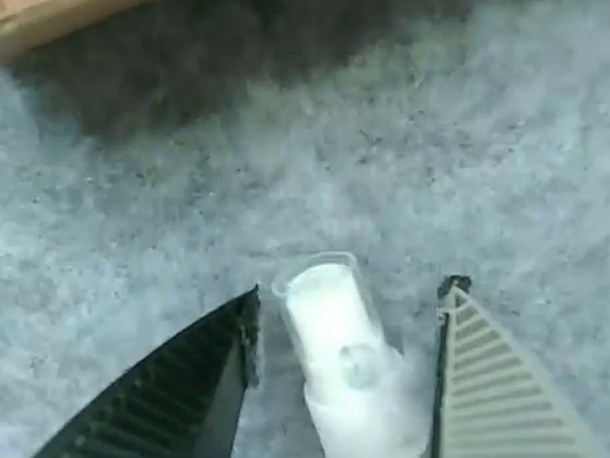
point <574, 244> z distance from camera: 12.7 cm.
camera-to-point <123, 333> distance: 13.1 cm.
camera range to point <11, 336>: 13.1 cm.
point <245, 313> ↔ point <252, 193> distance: 2.5 cm.
